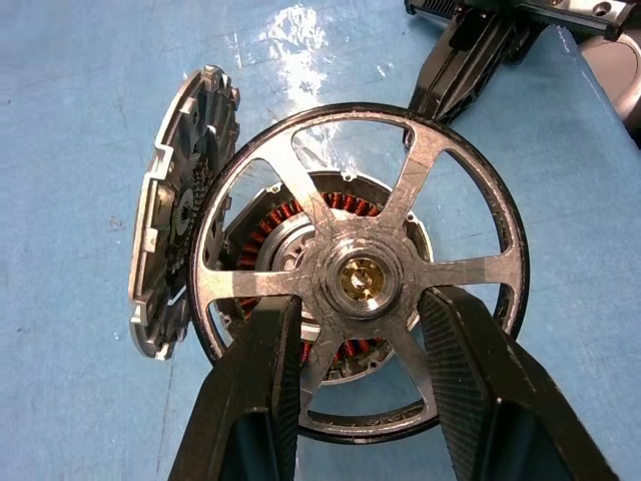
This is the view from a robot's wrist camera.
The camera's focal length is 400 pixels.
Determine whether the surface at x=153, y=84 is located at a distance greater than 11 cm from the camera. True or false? True.
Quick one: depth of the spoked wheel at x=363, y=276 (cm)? Approximately 8.9 cm.
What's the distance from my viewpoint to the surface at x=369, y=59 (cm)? 22.9 cm.
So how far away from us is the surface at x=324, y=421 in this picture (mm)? The depth is 97 mm.
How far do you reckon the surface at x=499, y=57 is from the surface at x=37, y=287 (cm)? Looks like 27.4 cm.
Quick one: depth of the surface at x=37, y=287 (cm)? Depth: 21.1 cm.
